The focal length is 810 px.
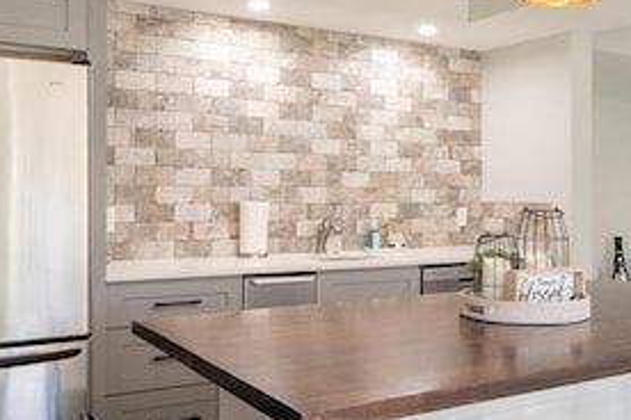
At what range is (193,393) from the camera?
13.2 feet

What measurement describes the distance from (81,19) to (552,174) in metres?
3.14

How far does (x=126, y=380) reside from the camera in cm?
384

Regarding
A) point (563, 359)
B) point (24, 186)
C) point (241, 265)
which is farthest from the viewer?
point (241, 265)

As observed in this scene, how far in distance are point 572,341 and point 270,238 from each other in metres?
3.19

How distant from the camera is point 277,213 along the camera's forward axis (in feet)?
16.7

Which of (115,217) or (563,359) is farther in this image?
(115,217)

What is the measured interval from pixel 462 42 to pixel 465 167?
0.87 metres

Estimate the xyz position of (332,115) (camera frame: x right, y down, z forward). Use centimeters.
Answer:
(12, -60, 529)

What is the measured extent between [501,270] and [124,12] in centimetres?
303

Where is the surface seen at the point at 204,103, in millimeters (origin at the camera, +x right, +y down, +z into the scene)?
(-632, -604, 4875)

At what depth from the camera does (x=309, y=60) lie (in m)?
5.22

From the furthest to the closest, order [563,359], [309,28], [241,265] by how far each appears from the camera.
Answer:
[309,28] → [241,265] → [563,359]

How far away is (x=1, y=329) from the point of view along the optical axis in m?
3.27

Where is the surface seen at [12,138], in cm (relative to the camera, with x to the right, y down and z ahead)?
(-118, -27, 334)

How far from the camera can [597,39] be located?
5.86 metres

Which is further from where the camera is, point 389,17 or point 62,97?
point 389,17

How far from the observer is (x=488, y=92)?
5889mm

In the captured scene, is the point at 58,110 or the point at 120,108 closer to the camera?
the point at 58,110

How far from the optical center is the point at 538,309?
225 cm

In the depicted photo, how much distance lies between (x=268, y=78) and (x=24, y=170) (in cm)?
204

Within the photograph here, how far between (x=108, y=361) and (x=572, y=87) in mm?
3345

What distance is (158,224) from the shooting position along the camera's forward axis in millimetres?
4711
